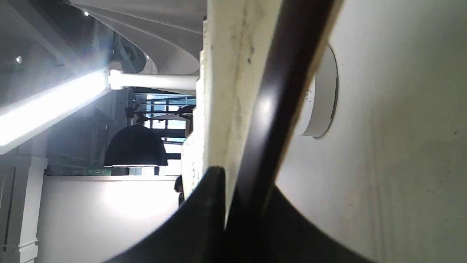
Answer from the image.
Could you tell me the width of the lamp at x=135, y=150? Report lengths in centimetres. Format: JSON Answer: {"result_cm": 69.3}
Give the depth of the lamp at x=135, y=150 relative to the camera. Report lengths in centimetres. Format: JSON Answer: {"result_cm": 412.7}
